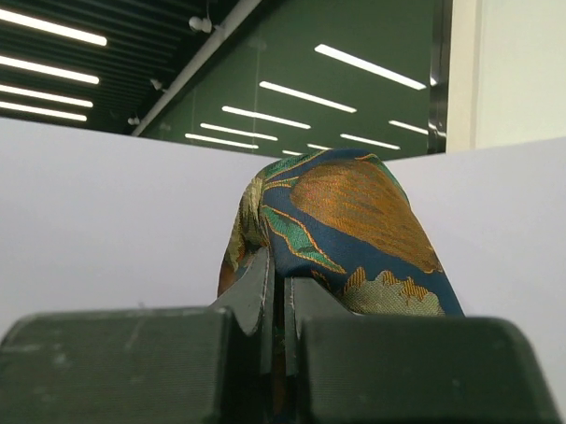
depth at the spot at (426, 49): 40 inches
straight-line distance the spot at (426, 49) to the spot at (190, 134): 96 inches
camera distance the spot at (7, 278) minus the spot at (487, 404): 23 inches
3D dist the spot at (487, 404) to the spot at (127, 126): 167 inches
d_depth(the spot at (190, 134), the spot at (17, 132)): 97 inches
direct distance the spot at (186, 99)–the spot at (7, 278): 114 inches
